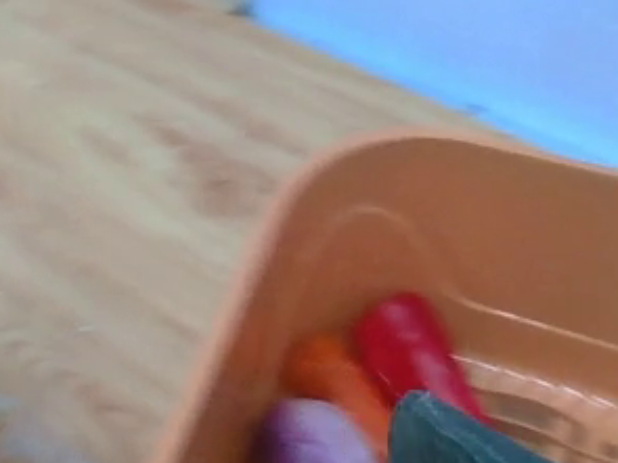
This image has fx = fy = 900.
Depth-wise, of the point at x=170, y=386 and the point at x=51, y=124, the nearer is the point at x=170, y=386.
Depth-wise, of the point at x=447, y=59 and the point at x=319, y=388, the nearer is the point at x=319, y=388.
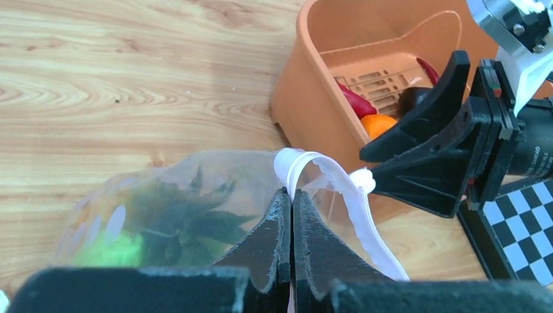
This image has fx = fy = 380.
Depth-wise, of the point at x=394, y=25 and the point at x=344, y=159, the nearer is the point at x=344, y=159.
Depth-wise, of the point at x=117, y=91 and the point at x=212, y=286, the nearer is the point at x=212, y=286.
